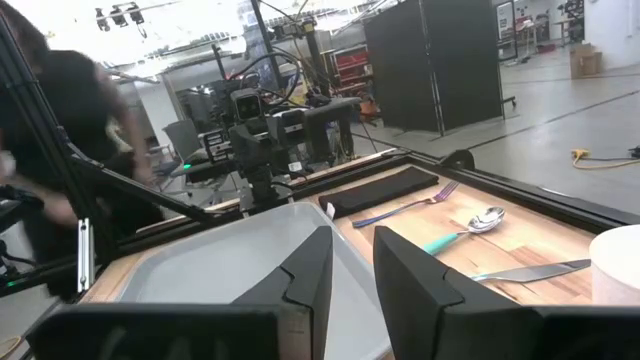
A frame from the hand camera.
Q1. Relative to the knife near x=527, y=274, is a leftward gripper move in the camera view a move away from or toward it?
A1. away from

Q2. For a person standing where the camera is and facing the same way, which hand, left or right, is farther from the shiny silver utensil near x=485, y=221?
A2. left

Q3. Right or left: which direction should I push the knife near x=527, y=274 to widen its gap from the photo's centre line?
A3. right

